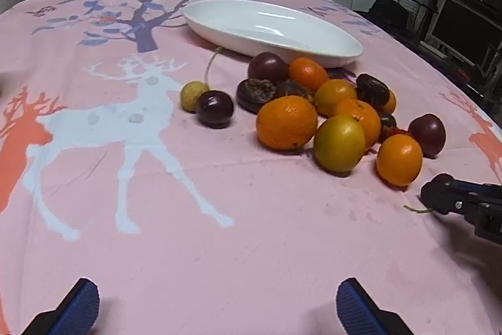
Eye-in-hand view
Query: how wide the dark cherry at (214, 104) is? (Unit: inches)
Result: About 1.1 inches.
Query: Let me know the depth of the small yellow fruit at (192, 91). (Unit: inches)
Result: About 8.8 inches.
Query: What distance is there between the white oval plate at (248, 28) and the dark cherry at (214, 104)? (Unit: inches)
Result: About 11.0 inches.
